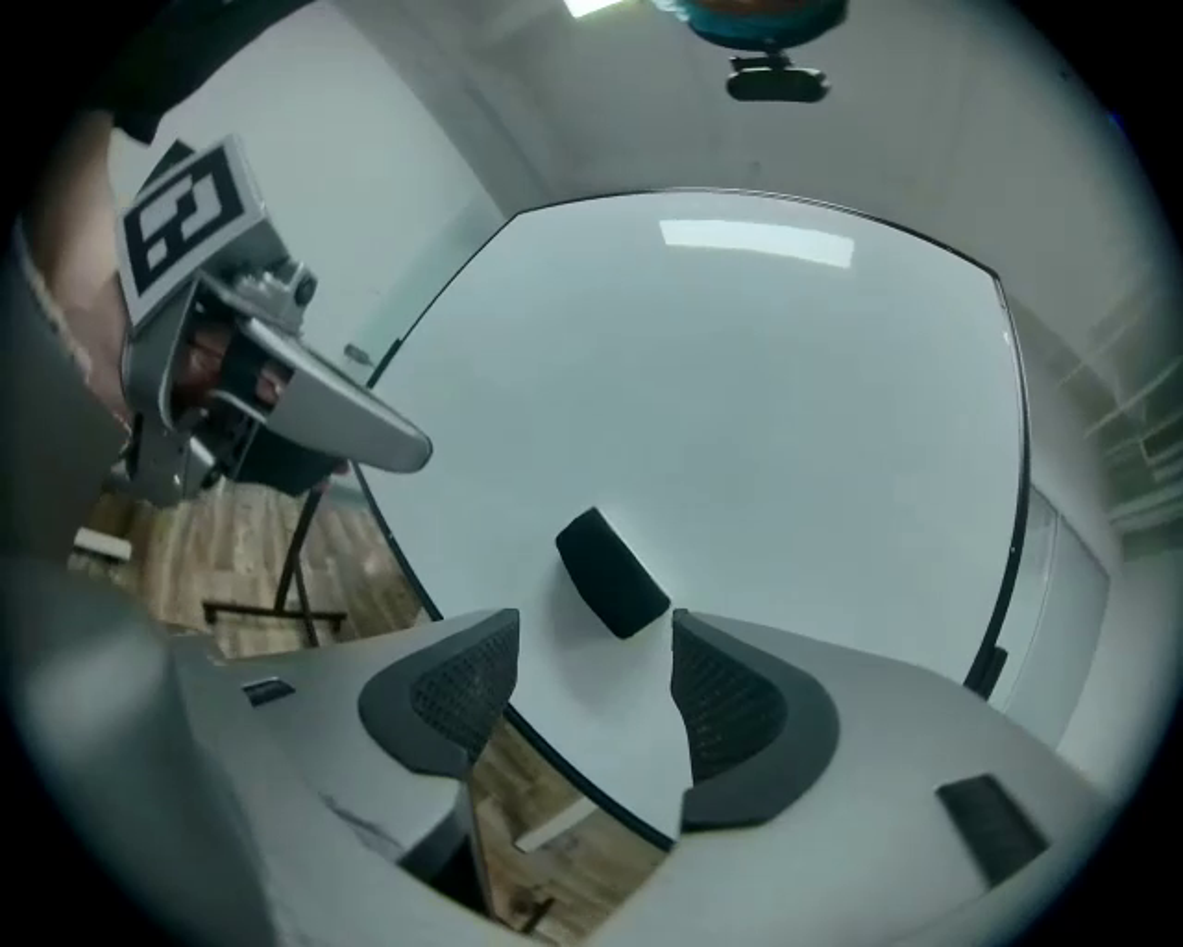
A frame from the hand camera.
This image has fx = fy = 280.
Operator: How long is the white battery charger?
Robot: no white battery charger visible
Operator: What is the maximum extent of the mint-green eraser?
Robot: mint-green eraser not visible
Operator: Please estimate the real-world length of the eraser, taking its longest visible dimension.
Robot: 10.4 cm
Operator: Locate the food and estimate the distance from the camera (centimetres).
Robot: not in the image
